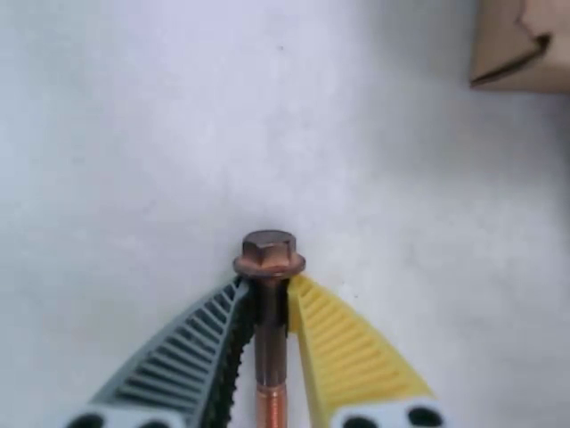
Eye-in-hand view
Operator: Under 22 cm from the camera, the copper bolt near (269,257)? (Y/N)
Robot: Y
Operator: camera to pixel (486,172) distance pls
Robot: 14.7 cm
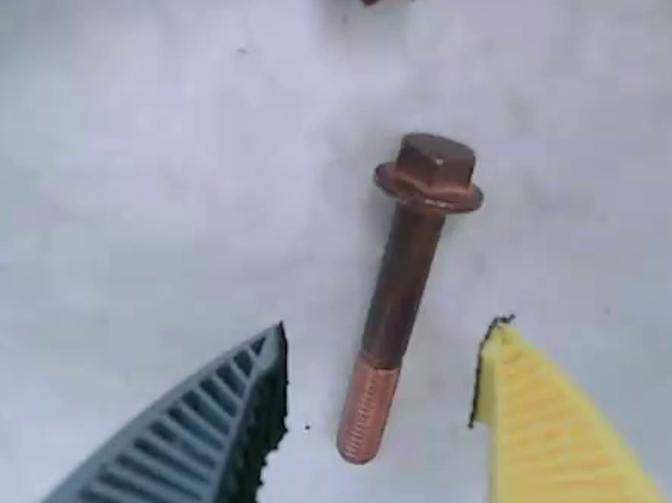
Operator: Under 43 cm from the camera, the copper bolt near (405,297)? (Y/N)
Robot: Y
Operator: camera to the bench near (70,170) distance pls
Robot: 17.5 cm
